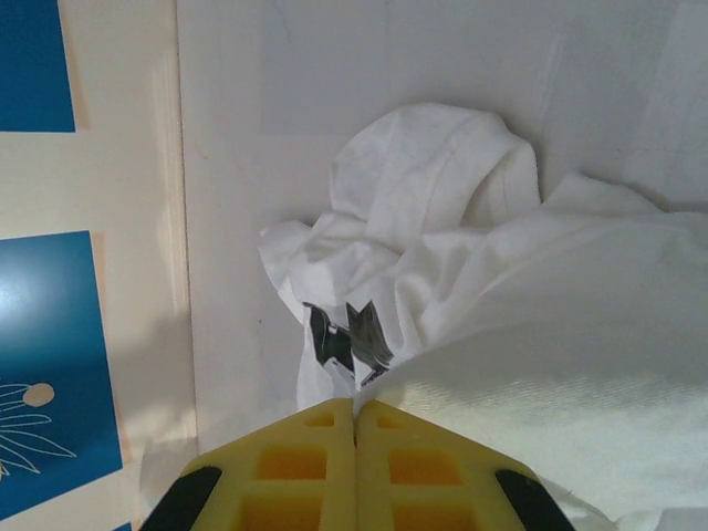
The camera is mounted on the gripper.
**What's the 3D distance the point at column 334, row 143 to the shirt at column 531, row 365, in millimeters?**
264 mm.

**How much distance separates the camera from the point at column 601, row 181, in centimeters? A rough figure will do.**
19 cm.

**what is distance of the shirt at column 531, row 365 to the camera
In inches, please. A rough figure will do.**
5 in.

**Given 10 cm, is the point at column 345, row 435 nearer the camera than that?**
Yes.

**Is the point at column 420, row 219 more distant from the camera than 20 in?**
No.

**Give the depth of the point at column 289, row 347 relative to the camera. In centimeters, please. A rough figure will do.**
46 cm.

